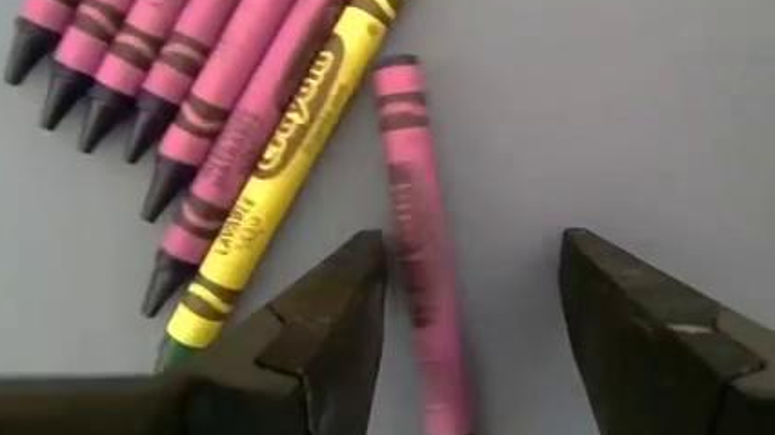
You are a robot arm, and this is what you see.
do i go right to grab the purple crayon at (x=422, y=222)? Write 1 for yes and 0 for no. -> 0
